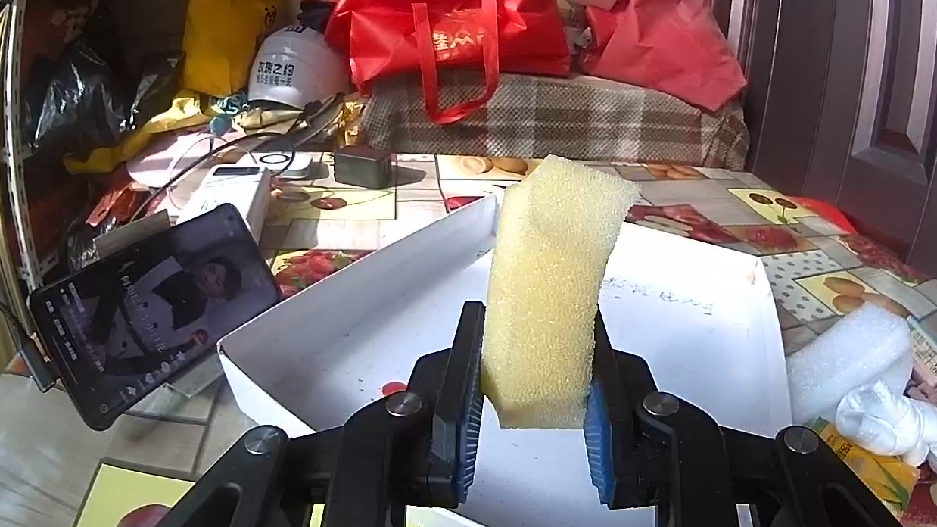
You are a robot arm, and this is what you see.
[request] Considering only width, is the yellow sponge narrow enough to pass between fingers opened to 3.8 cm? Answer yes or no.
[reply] Yes
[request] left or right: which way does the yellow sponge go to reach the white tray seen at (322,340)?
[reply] Left
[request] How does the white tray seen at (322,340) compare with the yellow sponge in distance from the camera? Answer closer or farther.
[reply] Farther
